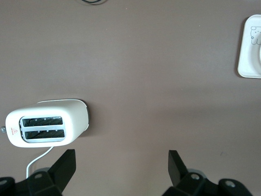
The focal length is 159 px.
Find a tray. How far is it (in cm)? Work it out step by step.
Pixel: (247, 53)
Edges: (249, 17), (249, 77)
Size in pixels = 77 - 17 = 60 px
Real size ≈ 21.5 cm
Distance = focal length × real size / size in pixels = 159 × 21.5 / 60 = 57.0 cm
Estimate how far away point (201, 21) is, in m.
0.578
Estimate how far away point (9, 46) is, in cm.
61.4
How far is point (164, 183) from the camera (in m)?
0.669
